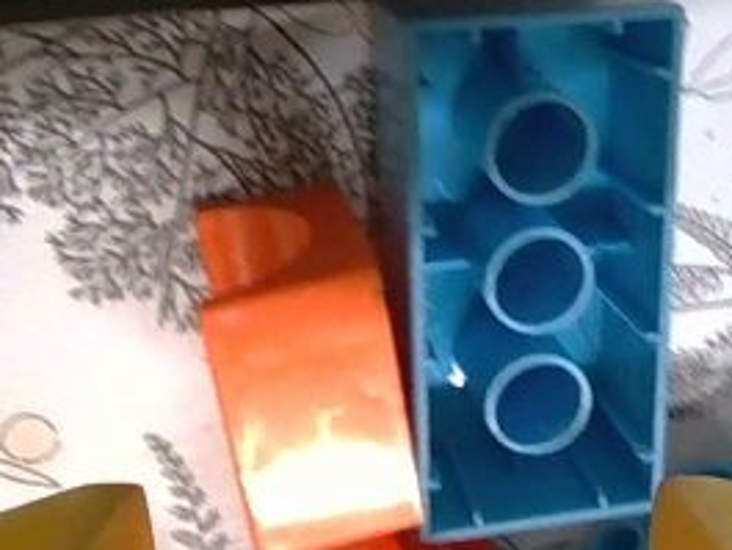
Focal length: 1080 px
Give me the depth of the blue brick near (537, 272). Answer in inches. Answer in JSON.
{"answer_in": 5.1}
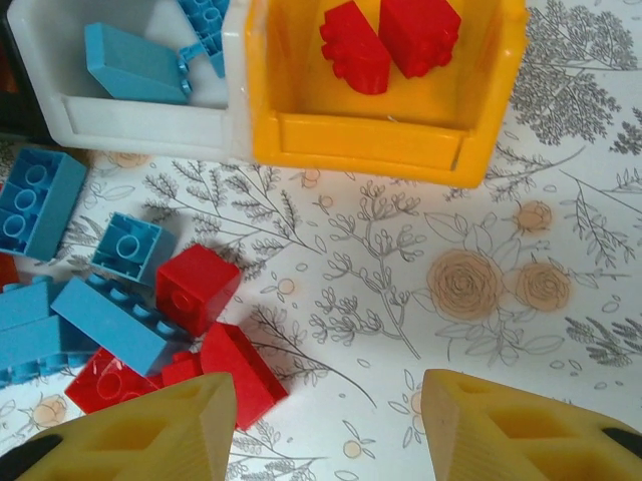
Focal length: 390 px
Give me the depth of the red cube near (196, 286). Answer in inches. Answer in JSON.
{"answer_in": 7.7}
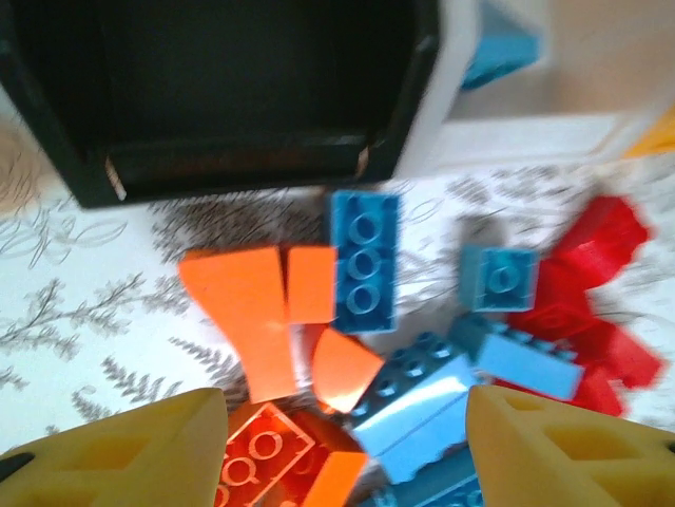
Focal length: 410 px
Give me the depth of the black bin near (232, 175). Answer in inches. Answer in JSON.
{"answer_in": 6.0}
